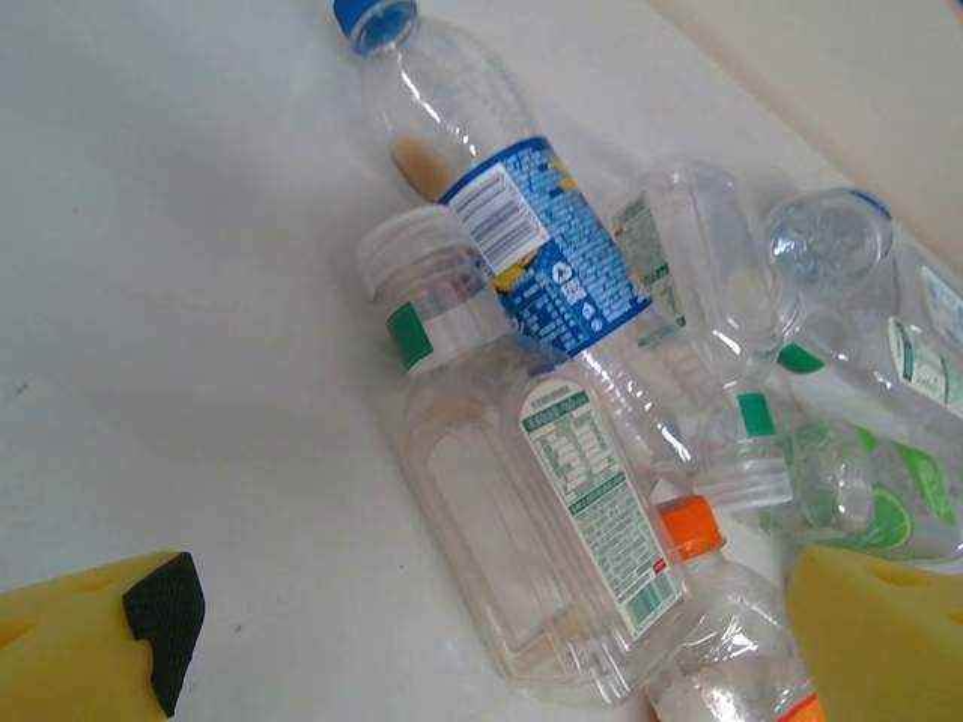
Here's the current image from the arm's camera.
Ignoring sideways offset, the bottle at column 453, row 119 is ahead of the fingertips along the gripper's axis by 175 millimeters.
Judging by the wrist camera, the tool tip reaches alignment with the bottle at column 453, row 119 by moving up.
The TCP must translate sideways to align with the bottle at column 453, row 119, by 14 millimeters left.
